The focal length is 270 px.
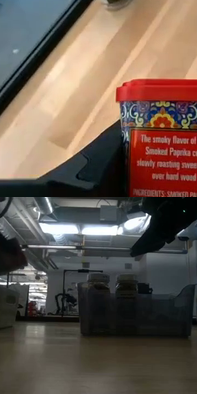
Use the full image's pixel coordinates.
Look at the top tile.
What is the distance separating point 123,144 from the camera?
0.08m

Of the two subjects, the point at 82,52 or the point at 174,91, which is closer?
the point at 174,91

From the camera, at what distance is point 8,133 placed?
0.41 m

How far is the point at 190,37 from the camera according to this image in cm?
34.9

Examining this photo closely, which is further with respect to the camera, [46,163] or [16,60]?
[16,60]

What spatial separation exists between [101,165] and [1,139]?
369mm

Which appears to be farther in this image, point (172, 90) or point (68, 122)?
point (68, 122)

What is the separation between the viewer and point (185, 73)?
323 millimetres

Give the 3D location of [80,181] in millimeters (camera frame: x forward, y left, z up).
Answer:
(63, 4, -18)

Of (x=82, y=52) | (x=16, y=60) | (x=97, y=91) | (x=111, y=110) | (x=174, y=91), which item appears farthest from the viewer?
(x=16, y=60)

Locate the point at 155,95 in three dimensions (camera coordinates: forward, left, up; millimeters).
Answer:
(80, -17, 1)

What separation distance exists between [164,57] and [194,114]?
290 mm

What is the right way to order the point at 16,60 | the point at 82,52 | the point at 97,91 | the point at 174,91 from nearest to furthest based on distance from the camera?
1. the point at 174,91
2. the point at 97,91
3. the point at 82,52
4. the point at 16,60

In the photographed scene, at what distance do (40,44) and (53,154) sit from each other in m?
0.19

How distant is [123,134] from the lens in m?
0.09

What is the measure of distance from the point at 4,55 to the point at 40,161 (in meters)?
1.99

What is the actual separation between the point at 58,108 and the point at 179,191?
0.33 metres

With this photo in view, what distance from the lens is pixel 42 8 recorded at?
235.2 cm

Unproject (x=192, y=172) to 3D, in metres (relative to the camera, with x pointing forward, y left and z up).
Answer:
(0.075, -0.027, -0.021)

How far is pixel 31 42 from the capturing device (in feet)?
7.04

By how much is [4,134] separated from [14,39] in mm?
1997

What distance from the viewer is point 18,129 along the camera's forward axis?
1.330 ft

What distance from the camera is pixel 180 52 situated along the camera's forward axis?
0.34 m
